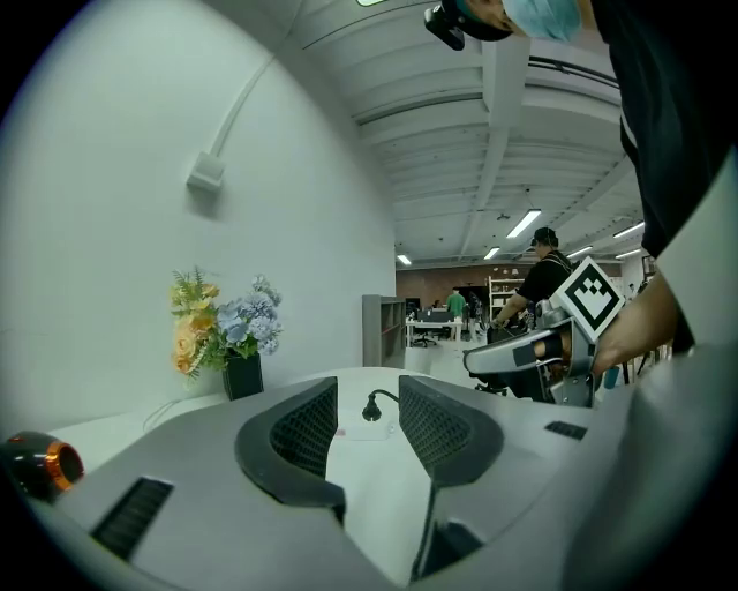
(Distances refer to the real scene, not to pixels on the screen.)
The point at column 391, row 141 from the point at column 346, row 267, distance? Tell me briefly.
Somewhere around 159.6 cm.
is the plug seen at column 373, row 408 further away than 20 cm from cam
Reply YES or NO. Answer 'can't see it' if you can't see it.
YES
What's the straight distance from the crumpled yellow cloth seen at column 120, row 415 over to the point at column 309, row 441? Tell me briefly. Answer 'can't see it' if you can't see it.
can't see it
